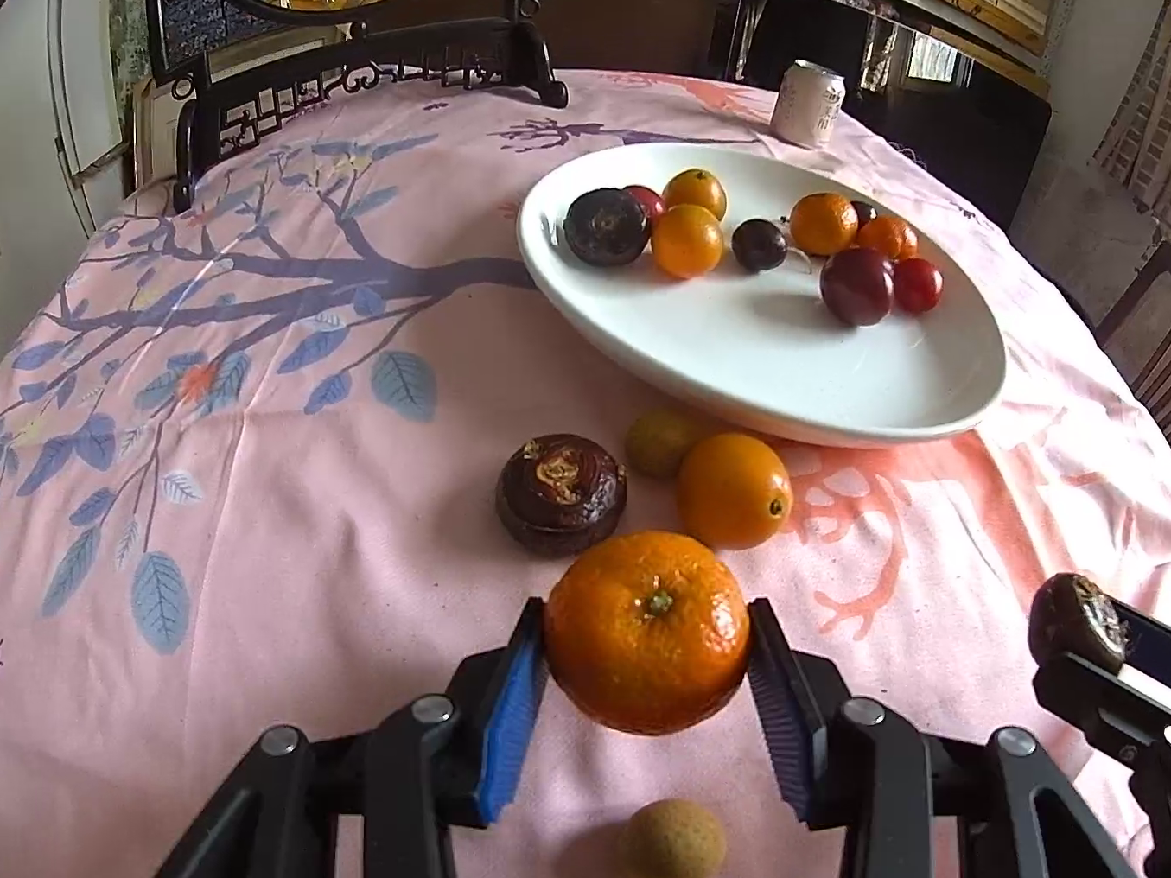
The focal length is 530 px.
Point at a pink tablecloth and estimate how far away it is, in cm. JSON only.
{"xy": [301, 583], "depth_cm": 13.8}
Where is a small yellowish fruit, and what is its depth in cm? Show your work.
Position in the image: (659, 442)
Edge pixels: (638, 471), (678, 414)
Size in pixels = sqrt((678 - 638)^2 + (471 - 414)^2) = 70 px
Real size: about 2.3 cm
Depth = focal length * real size / size in pixels = 530 * 2.3 / 70 = 17.4 cm
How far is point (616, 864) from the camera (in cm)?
10.8
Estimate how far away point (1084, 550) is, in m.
0.192
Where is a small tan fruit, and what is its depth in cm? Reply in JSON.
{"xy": [672, 844], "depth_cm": 9.8}
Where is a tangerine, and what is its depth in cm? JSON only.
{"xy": [648, 631], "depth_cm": 9.9}
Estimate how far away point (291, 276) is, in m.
0.223
